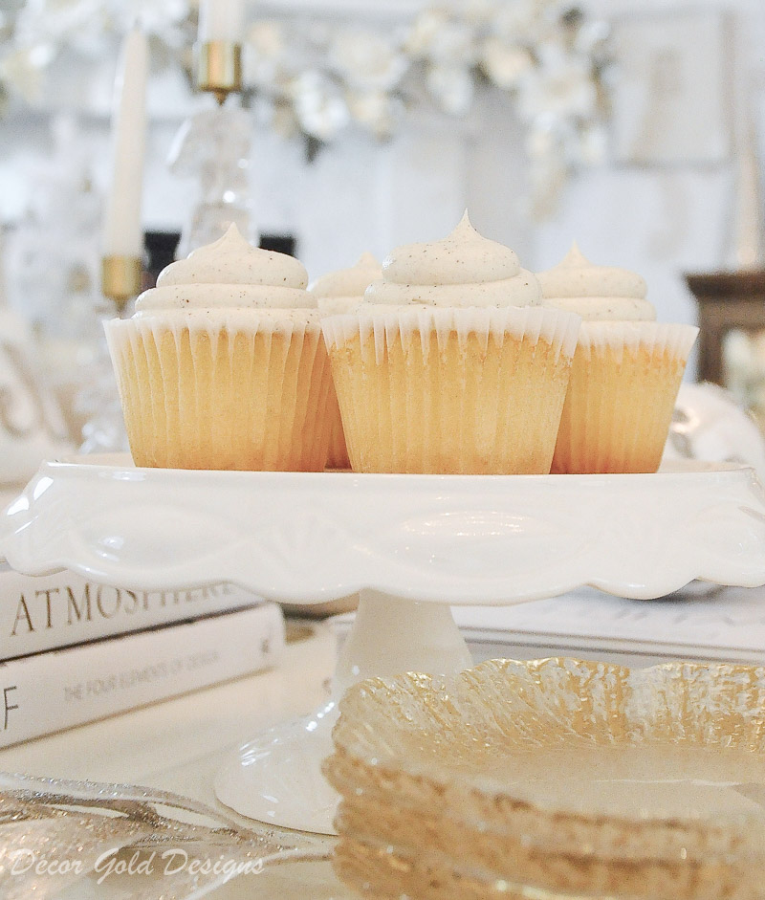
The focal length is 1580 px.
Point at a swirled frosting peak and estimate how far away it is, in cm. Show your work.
Pixel: (455, 274)
Edges: (367, 289), (532, 274)
Apparent size = √((532 - 367)² + (289 - 274)²) = 166 px
Physical size ≈ 5.1 cm
Distance = focal length · physical size / apparent size = 1580 · 5.1 / 166 = 48.5 cm
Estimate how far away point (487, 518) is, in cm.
42.6
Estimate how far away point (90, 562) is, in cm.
43.6
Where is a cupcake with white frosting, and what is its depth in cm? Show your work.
Pixel: (452, 362)
Edges: (391, 470), (513, 253)
Apparent size = √((513 - 391)² + (470 - 253)²) = 249 px
Physical size ≈ 7.7 cm
Distance = focal length · physical size / apparent size = 1580 · 7.7 / 249 = 48.9 cm
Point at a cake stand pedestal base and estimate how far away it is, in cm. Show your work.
Pixel: (307, 739)
Edges: (246, 814), (437, 603)
Apparent size = √((437 - 246)² + (814 - 603)²) = 285 px
Physical size ≈ 9.6 cm
Distance = focal length · physical size / apparent size = 1580 · 9.6 / 285 = 53.2 cm
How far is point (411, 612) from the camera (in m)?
0.539
